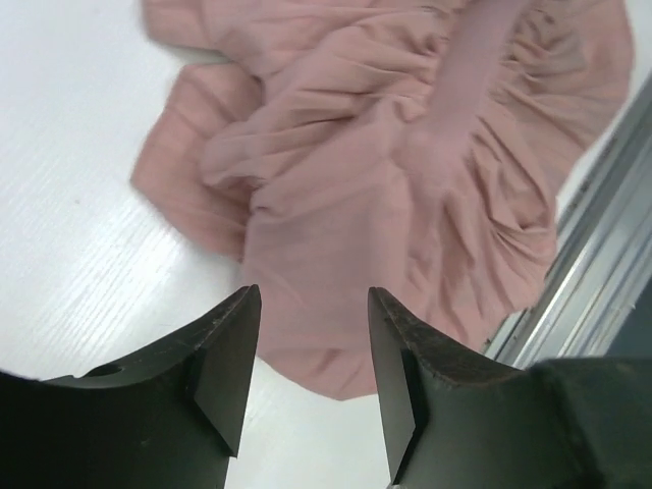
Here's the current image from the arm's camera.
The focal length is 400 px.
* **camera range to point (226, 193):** 269 mm
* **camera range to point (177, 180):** 265 mm
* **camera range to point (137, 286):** 268 mm
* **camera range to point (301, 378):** 292 mm
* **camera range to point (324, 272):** 227 mm
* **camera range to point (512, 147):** 293 mm
